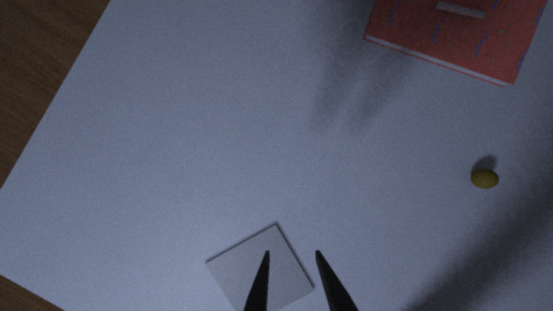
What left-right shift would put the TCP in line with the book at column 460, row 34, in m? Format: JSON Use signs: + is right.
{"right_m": 0.204}
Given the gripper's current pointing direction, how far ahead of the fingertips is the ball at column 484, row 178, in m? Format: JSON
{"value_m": 0.099}
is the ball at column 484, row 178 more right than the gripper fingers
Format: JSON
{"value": true}
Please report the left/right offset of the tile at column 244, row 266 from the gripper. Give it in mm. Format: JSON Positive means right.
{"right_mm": -56}
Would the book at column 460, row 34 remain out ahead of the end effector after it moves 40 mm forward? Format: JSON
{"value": true}
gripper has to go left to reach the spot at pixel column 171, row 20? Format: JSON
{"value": true}
